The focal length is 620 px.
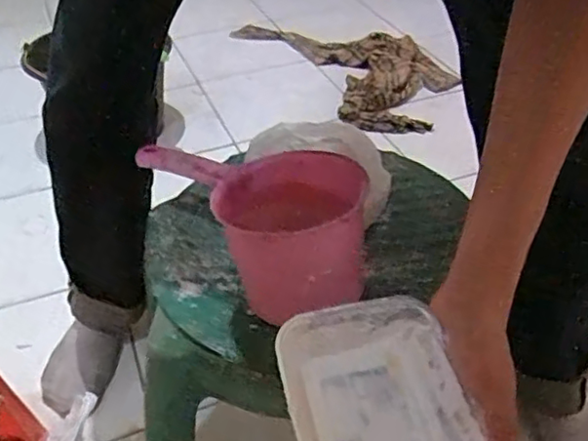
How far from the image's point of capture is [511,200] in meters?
0.440

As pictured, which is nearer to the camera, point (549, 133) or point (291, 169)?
point (549, 133)

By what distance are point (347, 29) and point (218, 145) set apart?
0.870m

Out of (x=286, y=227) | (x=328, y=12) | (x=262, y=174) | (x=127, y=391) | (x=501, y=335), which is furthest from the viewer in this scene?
(x=328, y=12)

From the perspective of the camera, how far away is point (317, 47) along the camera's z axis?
5.195ft

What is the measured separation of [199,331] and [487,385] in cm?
28.1

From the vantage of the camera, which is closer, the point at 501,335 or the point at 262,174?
the point at 501,335

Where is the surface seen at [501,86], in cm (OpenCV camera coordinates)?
(15.5, -10.0, 45.7)

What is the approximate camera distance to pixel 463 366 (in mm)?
413

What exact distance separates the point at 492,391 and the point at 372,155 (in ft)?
1.204

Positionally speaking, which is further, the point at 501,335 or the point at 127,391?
the point at 127,391

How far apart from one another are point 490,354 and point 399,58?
120.1cm

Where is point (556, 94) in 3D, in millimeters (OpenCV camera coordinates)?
(187, -90, 437)

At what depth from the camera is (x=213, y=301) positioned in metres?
0.609

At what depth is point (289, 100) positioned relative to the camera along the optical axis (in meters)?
1.614

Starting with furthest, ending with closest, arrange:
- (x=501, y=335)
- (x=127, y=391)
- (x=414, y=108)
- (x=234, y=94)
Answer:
(x=234, y=94) → (x=414, y=108) → (x=127, y=391) → (x=501, y=335)

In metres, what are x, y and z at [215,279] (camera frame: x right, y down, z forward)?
(-0.081, 0.061, 0.641)

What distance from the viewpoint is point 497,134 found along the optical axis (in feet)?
1.490

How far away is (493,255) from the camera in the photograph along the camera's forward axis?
1.430 ft

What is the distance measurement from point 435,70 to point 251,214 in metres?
1.079

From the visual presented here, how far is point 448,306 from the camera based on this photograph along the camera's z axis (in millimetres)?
435

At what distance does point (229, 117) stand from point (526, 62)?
1.180m

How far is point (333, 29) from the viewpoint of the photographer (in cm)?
207.0
